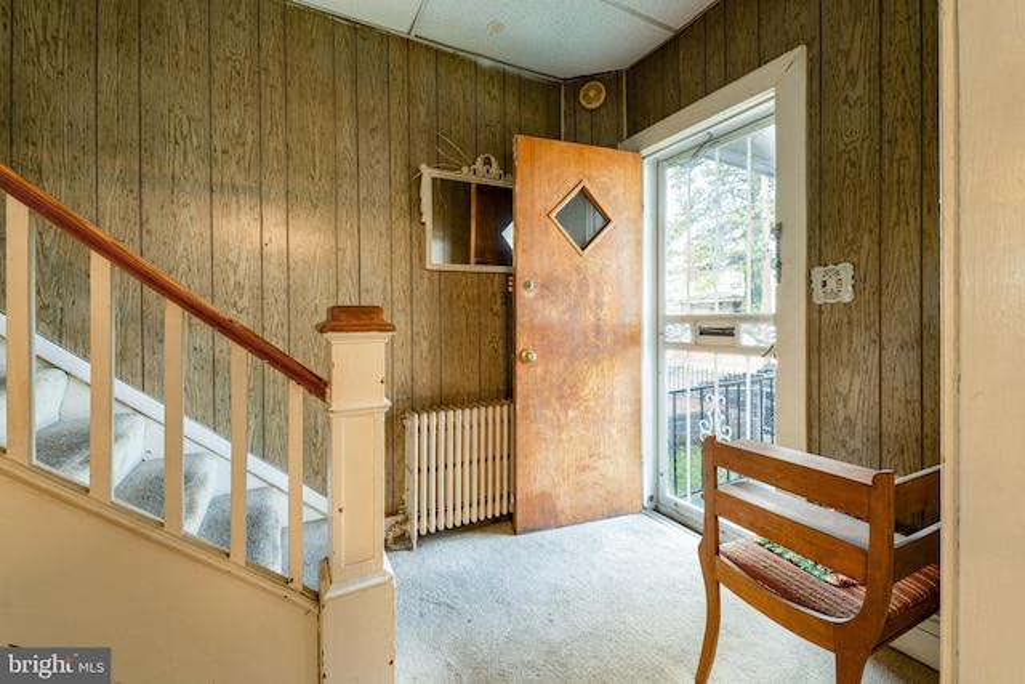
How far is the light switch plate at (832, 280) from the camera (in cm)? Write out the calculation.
Edge pixels: (810, 283), (854, 283)
True size: about 16.5 cm
Apparent size = 854 - 810 = 44 px
Focal length: about 430 px
Depth = focal length * true size / apparent size = 430 * 16.5 / 44 = 161.2 cm
